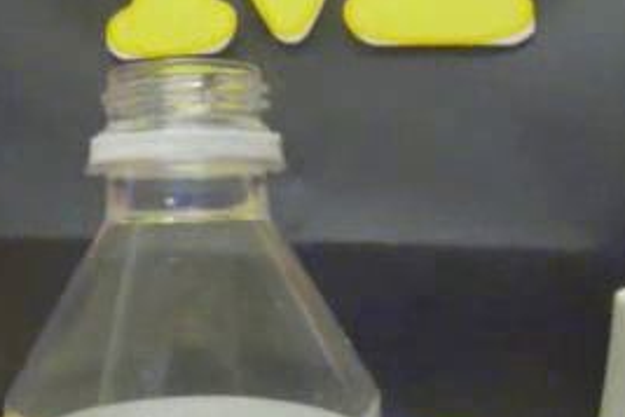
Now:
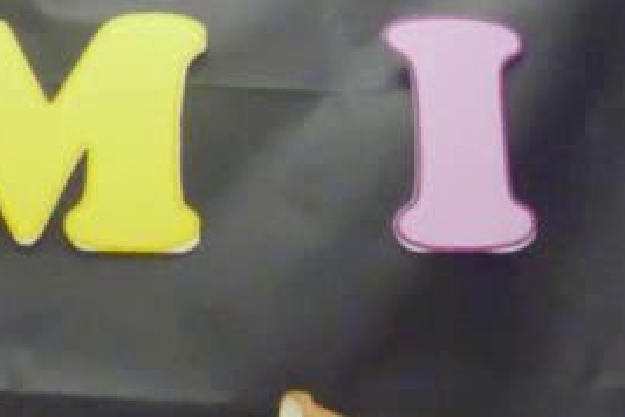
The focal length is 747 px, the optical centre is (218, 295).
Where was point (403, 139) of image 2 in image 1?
out of view
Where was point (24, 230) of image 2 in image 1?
[288, 25]
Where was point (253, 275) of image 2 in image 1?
[610, 76]
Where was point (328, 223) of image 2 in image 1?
out of view
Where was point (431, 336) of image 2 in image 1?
out of view
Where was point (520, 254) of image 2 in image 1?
out of view
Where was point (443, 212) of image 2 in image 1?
out of view
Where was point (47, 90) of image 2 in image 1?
out of view
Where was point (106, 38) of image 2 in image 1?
out of view
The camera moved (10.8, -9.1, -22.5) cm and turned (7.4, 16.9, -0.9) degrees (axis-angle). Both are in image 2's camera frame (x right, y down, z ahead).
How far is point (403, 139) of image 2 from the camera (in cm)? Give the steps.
Match in image 1: out of view, so can't triangulate
Depth by eye ≈ 80.0 cm
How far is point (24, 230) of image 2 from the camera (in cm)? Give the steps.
Match in image 1: (288, 25)
Lens distortion: too large to triangulate
Depth by eye ≈ 81.6 cm
